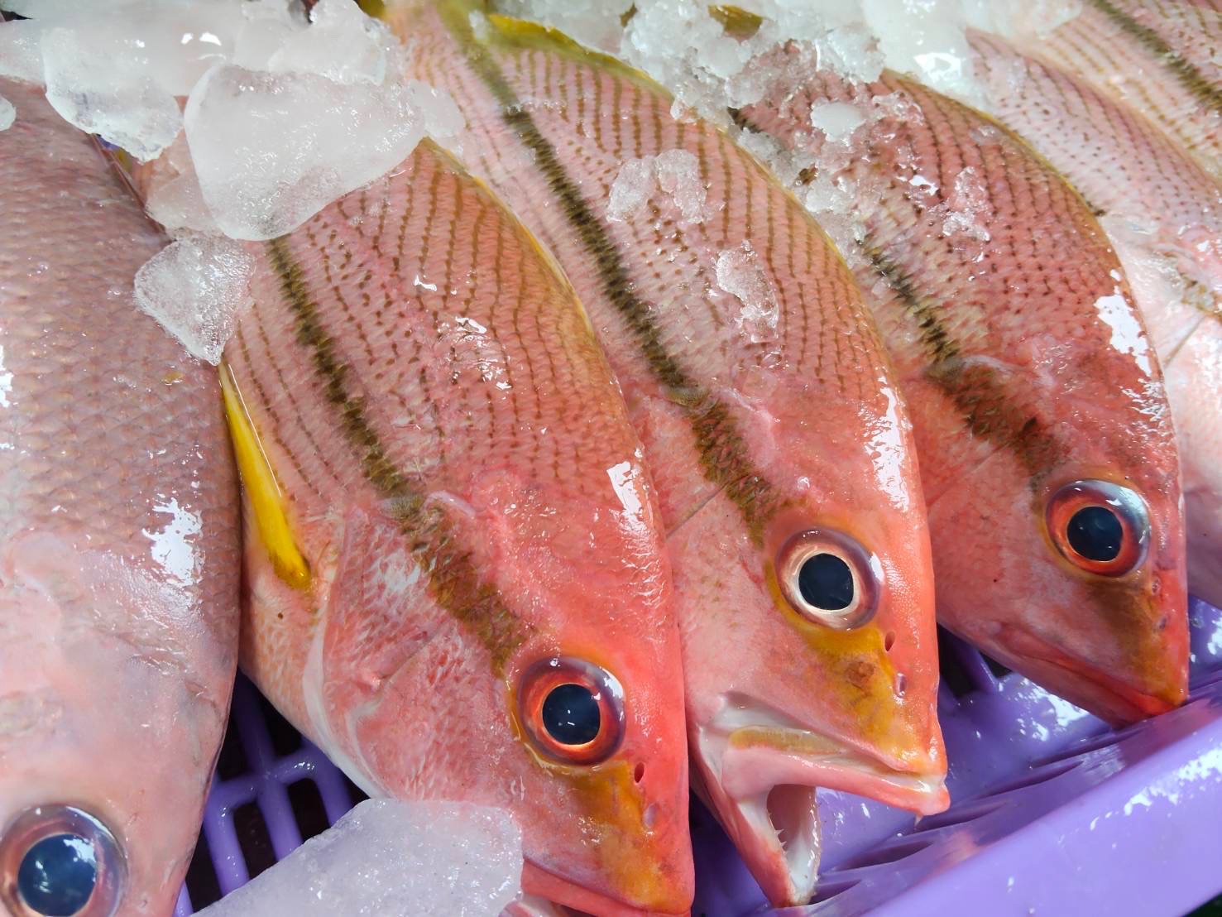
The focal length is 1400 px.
depth of the melting ice chunk at <291, 143> -> approximately 0.329 m
